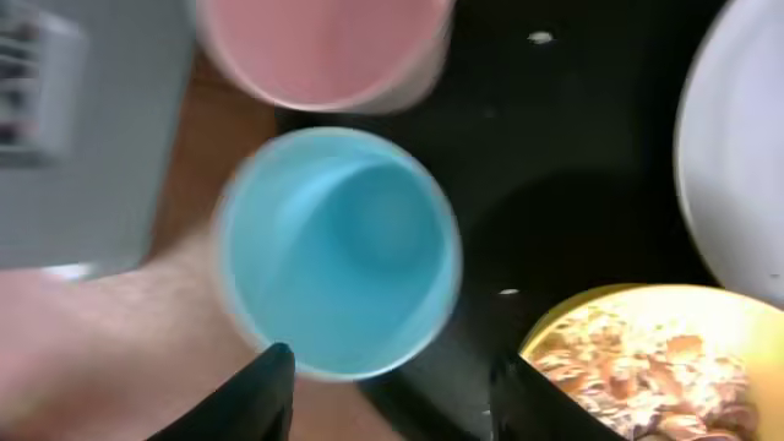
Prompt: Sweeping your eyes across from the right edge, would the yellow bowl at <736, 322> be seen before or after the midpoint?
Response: before

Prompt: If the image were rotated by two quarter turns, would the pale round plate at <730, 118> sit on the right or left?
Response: left

